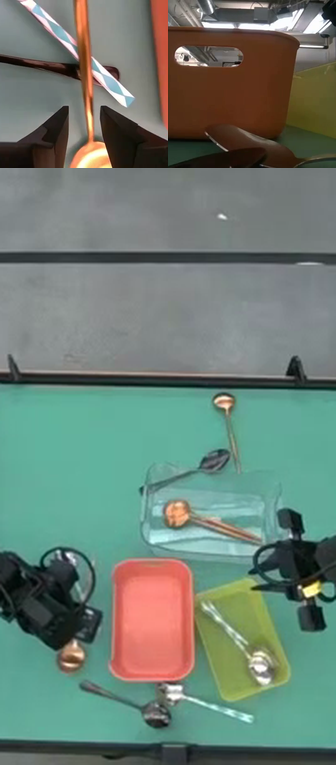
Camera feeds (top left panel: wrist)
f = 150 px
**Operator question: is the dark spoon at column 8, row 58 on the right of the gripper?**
no

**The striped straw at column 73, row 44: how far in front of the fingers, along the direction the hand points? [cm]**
Roughly 1.0 centimetres ahead of the tips.

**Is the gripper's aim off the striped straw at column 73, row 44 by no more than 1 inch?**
no

